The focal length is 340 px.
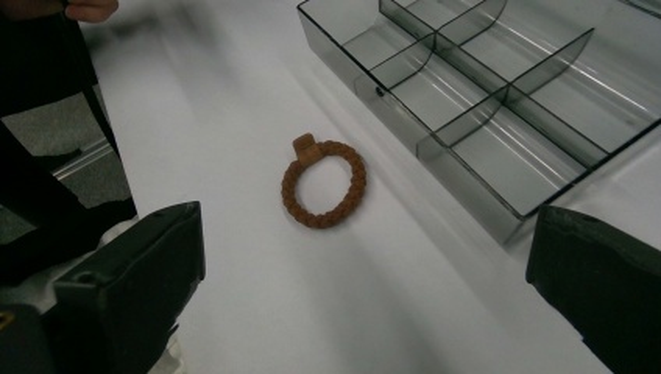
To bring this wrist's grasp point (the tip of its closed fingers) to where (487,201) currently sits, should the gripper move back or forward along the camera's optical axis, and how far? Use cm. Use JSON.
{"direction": "forward", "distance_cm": 3.0}

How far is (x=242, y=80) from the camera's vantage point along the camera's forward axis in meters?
0.260

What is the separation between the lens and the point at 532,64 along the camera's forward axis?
0.685 ft

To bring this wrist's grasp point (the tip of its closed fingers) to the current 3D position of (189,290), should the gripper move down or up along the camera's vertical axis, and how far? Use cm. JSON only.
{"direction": "down", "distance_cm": 1.7}

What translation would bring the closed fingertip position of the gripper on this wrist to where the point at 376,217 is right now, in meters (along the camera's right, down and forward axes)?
(0.016, 0.010, 0.072)

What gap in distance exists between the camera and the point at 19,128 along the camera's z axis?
145.9cm

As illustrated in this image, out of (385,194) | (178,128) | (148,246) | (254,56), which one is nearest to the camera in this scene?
(148,246)

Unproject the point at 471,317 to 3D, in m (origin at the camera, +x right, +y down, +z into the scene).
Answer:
(0.064, 0.059, 0.152)

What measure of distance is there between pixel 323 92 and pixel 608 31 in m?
0.165

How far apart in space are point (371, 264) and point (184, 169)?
0.142 meters

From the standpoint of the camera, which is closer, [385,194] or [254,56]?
[385,194]

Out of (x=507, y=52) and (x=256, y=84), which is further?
(x=256, y=84)

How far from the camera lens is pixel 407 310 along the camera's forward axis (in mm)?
159

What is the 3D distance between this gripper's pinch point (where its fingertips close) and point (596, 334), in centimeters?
6.7

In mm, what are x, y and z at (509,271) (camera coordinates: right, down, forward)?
(84, 40, 158)

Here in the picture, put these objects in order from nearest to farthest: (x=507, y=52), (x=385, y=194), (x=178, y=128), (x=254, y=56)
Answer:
1. (x=385, y=194)
2. (x=507, y=52)
3. (x=178, y=128)
4. (x=254, y=56)

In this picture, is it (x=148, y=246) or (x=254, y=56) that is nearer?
(x=148, y=246)

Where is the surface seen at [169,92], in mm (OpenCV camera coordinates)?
(-129, -76, 271)

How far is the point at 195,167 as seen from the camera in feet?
0.749

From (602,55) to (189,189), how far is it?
10.32 inches

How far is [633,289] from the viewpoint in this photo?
2.43 inches

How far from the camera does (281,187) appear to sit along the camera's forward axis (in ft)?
0.653

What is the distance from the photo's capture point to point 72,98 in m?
1.496

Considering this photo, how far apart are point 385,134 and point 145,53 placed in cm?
24.0

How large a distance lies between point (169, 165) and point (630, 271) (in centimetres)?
24.1

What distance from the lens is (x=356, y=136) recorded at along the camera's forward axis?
0.213 m

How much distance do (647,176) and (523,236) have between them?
68mm
